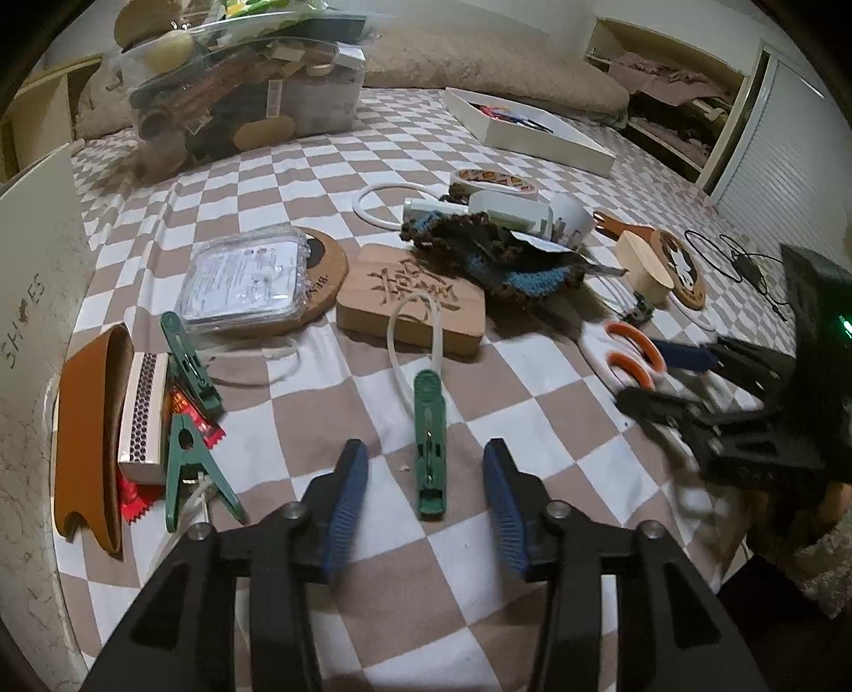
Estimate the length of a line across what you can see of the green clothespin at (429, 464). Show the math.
Actual size: about 5.8 cm
Opposite edges: (428, 369), (431, 517)
Size in the image = sqrt((431 - 428)^2 + (517 - 369)^2) = 148 px
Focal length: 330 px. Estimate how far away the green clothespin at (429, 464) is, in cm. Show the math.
Distance from the camera = focal length * actual size / size in the image = 330 * 5.8 / 148 = 12.9 cm
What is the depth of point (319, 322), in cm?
16.3
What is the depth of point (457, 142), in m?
0.398
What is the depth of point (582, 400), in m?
0.160
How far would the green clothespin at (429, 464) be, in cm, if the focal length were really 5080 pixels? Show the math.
Distance from the camera = focal length * actual size / size in the image = 5080 * 5.8 / 148 = 199.1 cm
